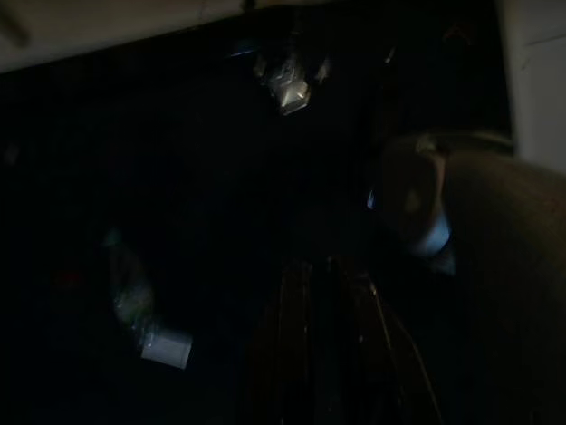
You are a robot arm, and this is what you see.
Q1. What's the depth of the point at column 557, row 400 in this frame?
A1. about 10.1 cm

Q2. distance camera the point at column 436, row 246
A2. about 21.8 cm

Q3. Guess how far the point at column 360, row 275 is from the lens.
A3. about 9.1 cm

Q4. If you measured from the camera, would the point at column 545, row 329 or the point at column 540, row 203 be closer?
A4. the point at column 545, row 329

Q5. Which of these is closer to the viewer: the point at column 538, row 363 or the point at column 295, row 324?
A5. the point at column 295, row 324

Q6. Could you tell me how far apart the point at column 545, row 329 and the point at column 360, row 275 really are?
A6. about 6.5 cm

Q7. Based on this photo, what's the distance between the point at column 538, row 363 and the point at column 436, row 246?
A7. about 11.3 cm

